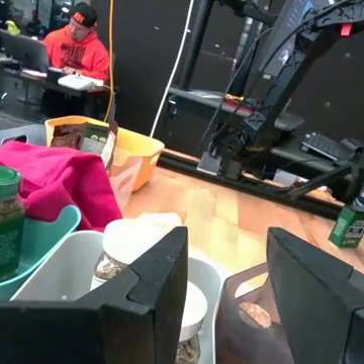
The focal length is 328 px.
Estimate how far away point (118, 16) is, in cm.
315.5
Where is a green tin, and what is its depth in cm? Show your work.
Pixel: (354, 224)
Edge pixels: (337, 220), (363, 232)
Size in the image = sqrt((363 - 337)^2 + (232 - 220)^2) = 29 px
True size: about 5.9 cm
Distance from the camera = focal length * true size / size in the image = 328 * 5.9 / 29 = 66.7 cm
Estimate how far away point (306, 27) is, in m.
0.643
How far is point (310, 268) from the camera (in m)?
0.074
